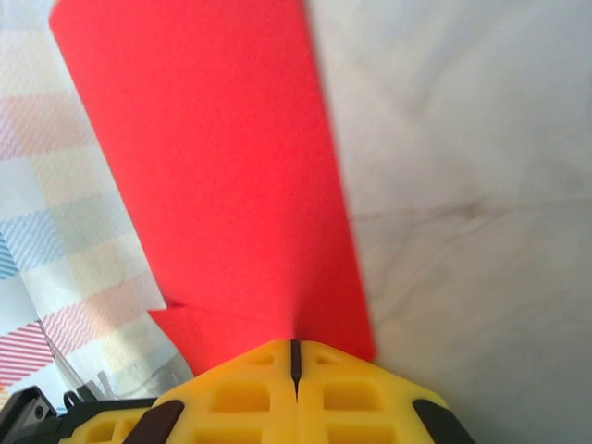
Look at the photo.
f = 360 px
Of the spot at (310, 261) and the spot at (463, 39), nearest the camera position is the spot at (463, 39).
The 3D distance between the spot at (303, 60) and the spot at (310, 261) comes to 4.1 cm.
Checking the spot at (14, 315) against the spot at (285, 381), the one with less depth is the spot at (285, 381).
